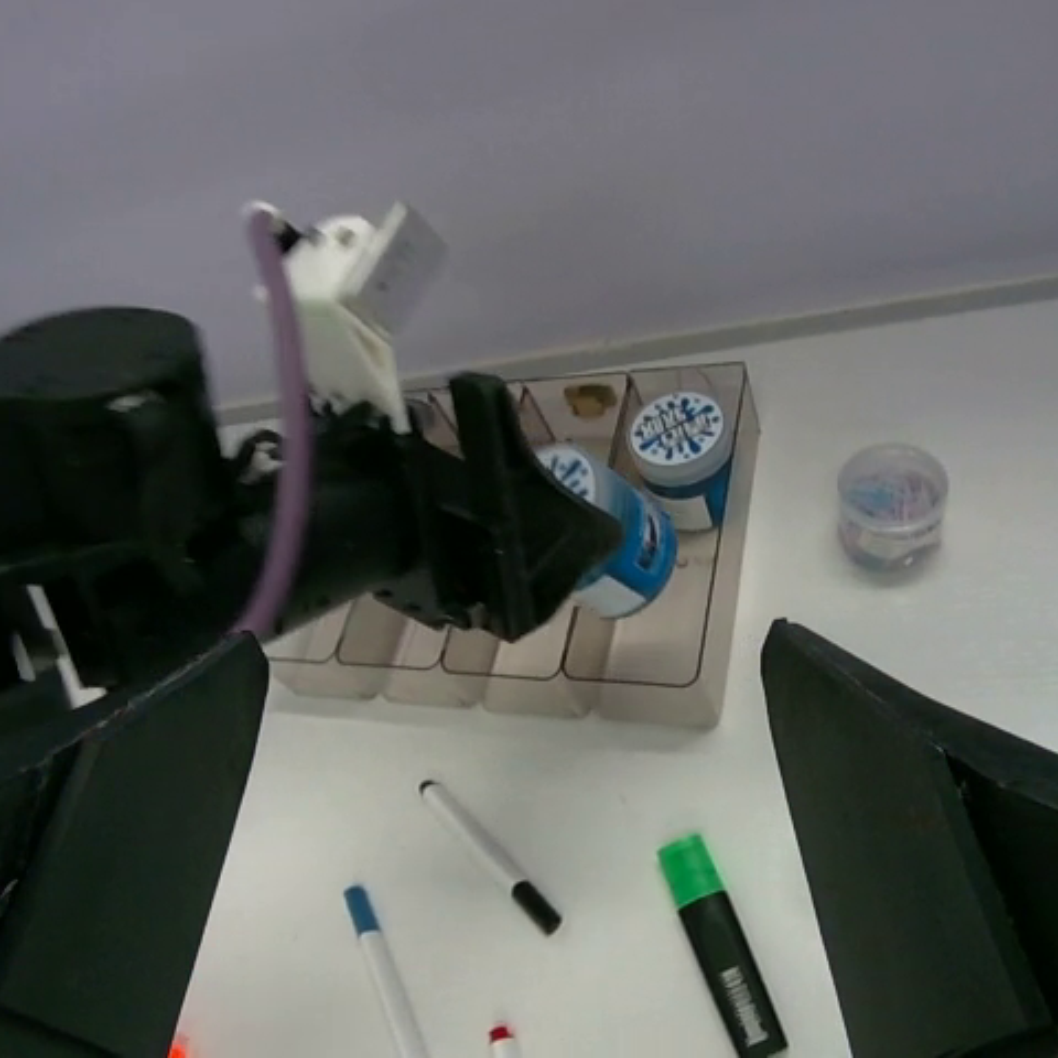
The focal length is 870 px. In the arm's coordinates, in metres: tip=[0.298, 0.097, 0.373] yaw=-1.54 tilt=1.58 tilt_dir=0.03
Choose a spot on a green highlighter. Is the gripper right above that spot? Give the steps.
Green highlighter: at (693, 876)
Going straight down, the gripper lands at: (807, 1031)
Gap right in the image ≈ -0.041 m
Gap up in the image ≈ 0.070 m
Image right, in the arm's axes = (cos(yaw), sin(yaw)) = (cos(-1.54), sin(-1.54)) = (0.031, -1.000)
Image up, in the arm's axes = (-sin(yaw), cos(yaw)) = (1.000, 0.031)
Move = gap right · image right + gap up · image up = -0.041 · (0.031, -1.000) + 0.070 · (1.000, 0.031) = (0.069, 0.043) m
New position = tip + move = (0.298, 0.097) + (0.069, 0.043) = (0.367, 0.140) m
Distance to move = √(0.069² + 0.043²) = 0.081 m
Lined up (within 0.02 m)? 0.081 ≥ 0.02, so no
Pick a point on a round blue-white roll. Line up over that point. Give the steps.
Round blue-white roll: at (682, 430)
Going straight down, the gripper lands at: (807, 1031)
Gap right in the image ≈ -0.001 m
Gap up in the image ≈ 0.312 m
Image right, in the arm's axes = (cos(yaw), sin(yaw)) = (cos(-1.54), sin(-1.54)) = (0.031, -1.000)
Image up, in the arm's axes = (-sin(yaw), cos(yaw)) = (1.000, 0.031)
Move = gap right · image right + gap up · image up = -0.001 · (0.031, -1.000) + 0.312 · (1.000, 0.031) = (0.312, 0.011) m
New position = tip + move = (0.298, 0.097) + (0.312, 0.011) = (0.610, 0.108) m
Distance to move = √(0.312² + 0.011²) = 0.312 m
Lined up before moving (within 0.02 m)? 0.312 ≥ 0.02, so no
